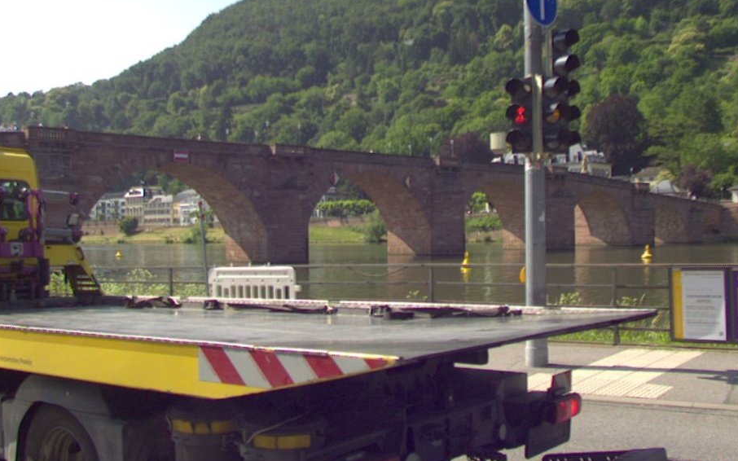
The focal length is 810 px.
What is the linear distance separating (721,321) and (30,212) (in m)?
7.98

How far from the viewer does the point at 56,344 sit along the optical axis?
7186mm

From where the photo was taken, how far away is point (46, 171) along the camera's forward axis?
7.75 metres

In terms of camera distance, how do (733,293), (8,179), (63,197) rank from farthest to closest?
(733,293), (63,197), (8,179)

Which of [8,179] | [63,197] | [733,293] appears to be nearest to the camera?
[8,179]

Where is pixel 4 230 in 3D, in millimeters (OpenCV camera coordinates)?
(-3174, -1, 6880)

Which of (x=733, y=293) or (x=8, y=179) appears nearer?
(x=8, y=179)

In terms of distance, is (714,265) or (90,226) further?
(714,265)

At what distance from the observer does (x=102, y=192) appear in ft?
25.5

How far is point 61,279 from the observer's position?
283 inches

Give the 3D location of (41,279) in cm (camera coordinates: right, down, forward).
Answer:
(-294, 43, 711)

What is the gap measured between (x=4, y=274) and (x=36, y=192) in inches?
37.3

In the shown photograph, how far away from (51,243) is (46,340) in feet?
2.77

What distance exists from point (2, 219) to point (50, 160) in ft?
2.56

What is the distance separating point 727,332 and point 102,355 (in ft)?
23.9

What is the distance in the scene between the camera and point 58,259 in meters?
7.31

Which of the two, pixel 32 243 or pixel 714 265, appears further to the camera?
pixel 714 265

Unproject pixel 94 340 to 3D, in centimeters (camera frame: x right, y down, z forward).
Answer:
(-269, 104, 777)

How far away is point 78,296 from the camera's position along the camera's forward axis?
745 cm

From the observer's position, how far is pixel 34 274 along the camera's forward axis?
7234 millimetres

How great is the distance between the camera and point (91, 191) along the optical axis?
25.1ft

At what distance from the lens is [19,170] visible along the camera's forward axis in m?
7.52

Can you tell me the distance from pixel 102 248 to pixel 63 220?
0.57 m
